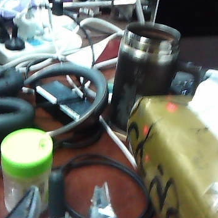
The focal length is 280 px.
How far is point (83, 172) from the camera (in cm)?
36.6
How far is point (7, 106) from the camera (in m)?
0.396
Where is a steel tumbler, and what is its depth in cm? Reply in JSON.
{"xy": [143, 76], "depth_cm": 37.6}
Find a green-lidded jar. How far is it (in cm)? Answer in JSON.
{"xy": [28, 169], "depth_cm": 26.5}
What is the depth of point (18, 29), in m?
0.614
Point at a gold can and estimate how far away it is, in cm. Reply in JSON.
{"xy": [191, 167], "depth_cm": 26.4}
